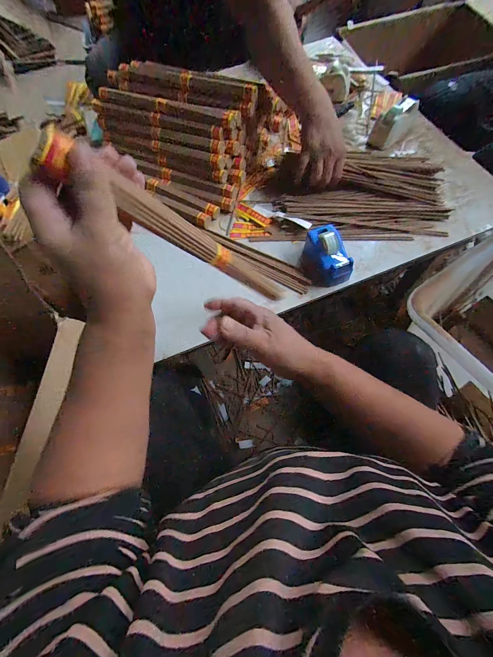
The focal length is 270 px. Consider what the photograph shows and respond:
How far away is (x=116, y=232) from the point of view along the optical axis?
186mm

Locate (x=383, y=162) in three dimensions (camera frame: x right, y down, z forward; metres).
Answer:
(0.285, -0.346, 0.566)

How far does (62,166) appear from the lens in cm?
17.2

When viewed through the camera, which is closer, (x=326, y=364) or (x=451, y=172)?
(x=326, y=364)

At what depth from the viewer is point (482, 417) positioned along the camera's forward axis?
540 mm

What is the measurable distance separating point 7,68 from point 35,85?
0.126 m

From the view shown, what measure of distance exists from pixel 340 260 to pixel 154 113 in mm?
493

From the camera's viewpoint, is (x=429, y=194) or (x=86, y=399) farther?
(x=429, y=194)

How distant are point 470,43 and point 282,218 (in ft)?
3.240

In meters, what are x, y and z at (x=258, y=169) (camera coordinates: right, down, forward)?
(0.027, -0.362, 0.617)

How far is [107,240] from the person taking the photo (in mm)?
179

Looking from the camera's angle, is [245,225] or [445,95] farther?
[445,95]

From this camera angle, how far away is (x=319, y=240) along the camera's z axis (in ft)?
1.568

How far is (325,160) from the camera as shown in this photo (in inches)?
20.52

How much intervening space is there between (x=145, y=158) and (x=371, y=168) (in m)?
0.482

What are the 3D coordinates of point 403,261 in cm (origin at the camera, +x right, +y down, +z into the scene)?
(29.5, -12.5, 50.9)

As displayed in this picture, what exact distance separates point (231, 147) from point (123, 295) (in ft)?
1.675

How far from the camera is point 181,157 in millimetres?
588

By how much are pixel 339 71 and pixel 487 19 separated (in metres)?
0.598

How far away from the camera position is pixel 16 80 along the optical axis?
1.392 meters

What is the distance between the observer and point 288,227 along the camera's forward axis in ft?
1.791

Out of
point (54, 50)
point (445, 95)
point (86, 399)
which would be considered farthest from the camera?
point (54, 50)

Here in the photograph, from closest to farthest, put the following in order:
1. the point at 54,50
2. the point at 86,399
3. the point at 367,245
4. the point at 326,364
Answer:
1. the point at 86,399
2. the point at 326,364
3. the point at 367,245
4. the point at 54,50
